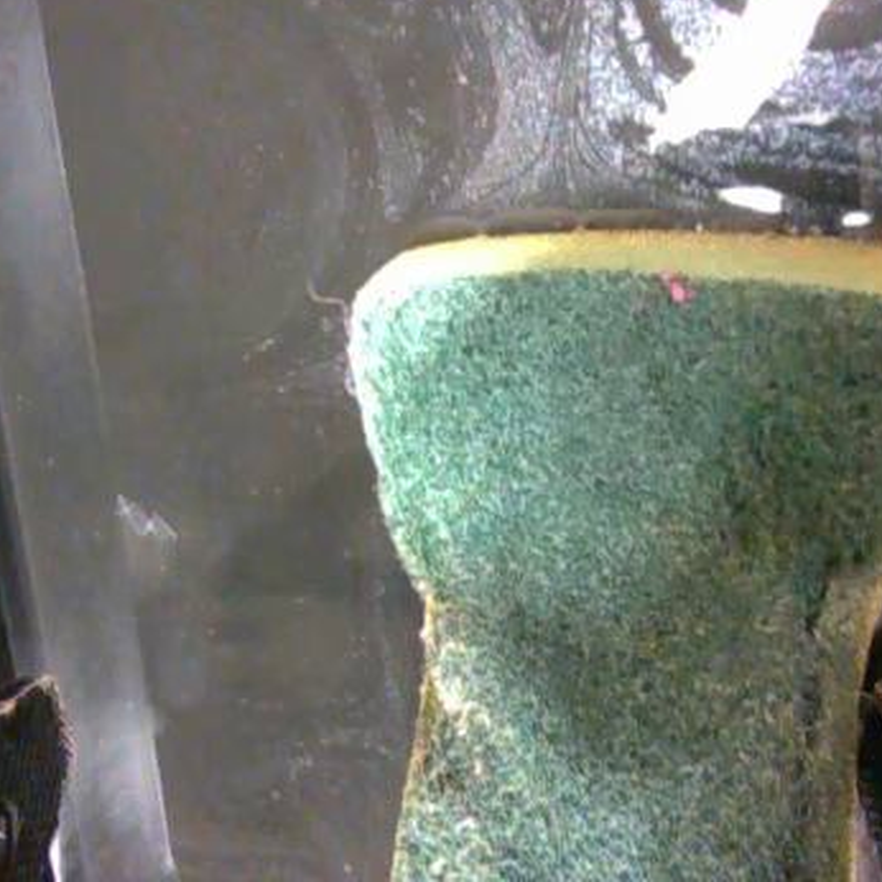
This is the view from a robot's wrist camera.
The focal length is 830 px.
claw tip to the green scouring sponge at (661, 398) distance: 2 in
